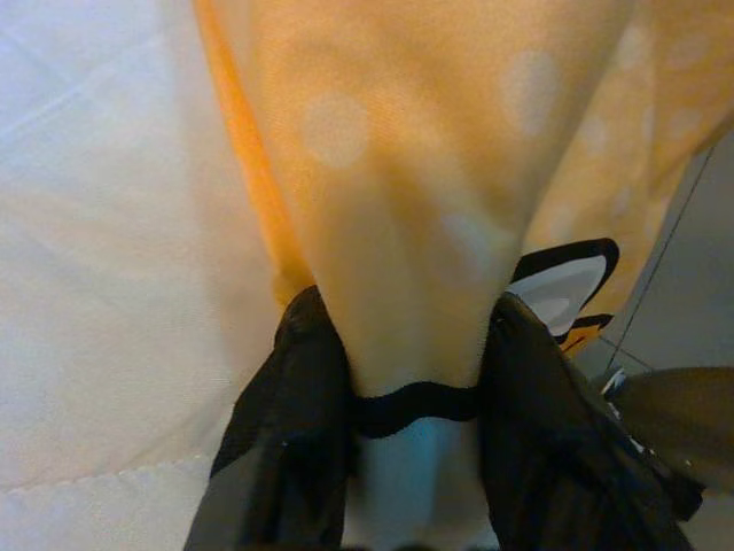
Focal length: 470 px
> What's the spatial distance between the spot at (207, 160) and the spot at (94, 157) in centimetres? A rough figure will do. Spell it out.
Two centimetres.
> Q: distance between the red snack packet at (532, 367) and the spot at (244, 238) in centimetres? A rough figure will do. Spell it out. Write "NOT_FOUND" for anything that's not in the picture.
NOT_FOUND
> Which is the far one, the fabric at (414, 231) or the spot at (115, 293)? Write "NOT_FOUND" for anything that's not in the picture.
The spot at (115, 293).
